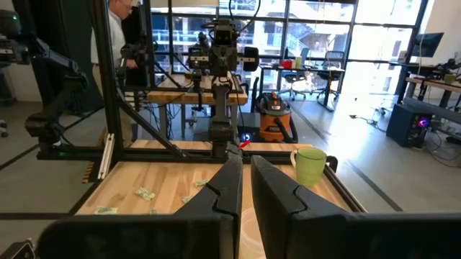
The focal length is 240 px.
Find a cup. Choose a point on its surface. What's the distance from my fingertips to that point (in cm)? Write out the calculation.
Where the fingertips would meet: at (251, 168), depth ≈ 10.9 cm
Cup: at (310, 161), depth ≈ 68.7 cm
Forward = object depth - fingertip depth = 68.7 - 10.9 = 57.8 cm
Right of the fingertips ≈ 22.7 cm
Down from the fingertips ≈ 7.8 cm
Straight-line distance = sqrt(forward^2 + right^2 + down^2) = sqrt(57.8^2 + 22.7^2 + 7.8^2) = 62.6 cm
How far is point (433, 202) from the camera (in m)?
2.00
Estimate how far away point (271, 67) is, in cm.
414.6
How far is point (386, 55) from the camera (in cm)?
430.5
